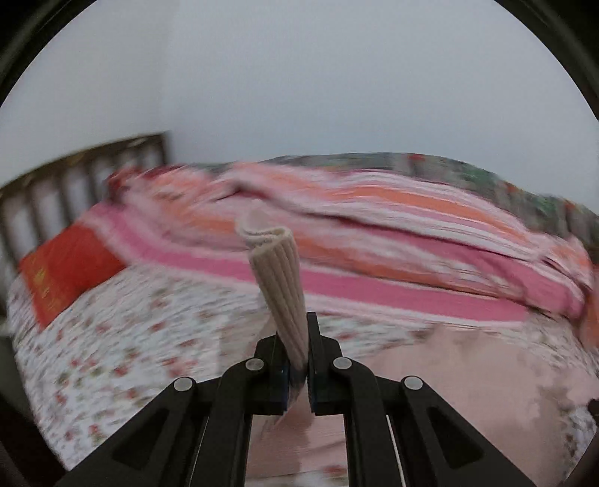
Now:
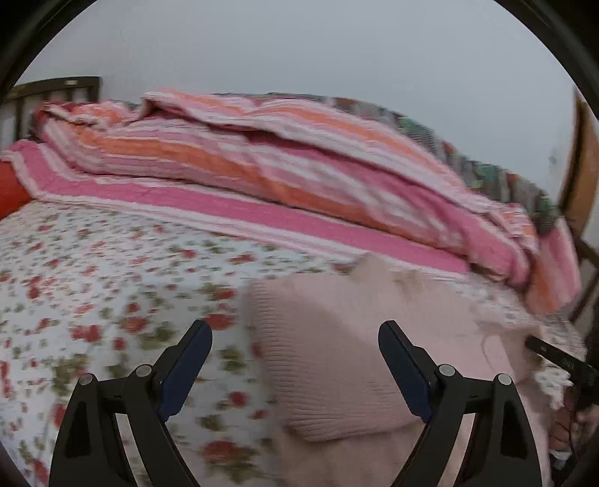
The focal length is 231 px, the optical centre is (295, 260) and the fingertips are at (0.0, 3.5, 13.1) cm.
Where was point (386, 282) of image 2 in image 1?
[449, 348]
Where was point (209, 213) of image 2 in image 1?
[308, 291]
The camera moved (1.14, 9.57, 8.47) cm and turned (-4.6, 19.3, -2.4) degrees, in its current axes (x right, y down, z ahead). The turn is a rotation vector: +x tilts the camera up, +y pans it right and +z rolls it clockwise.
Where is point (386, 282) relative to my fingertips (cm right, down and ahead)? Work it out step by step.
In image 1: (449, 348)
Lens distortion: too large to triangulate
Estimated depth ≈ 28.4 cm
Right of the camera ≈ 11.8 cm
Down from the camera ≈ 2.8 cm
Offset = (right, down, depth) - fingertips = (11.8, 2.8, 28.4) - (0.0, 3.5, 13.1) = (11.8, -0.7, 15.3) cm
Would closing now pinch that exact spot? no
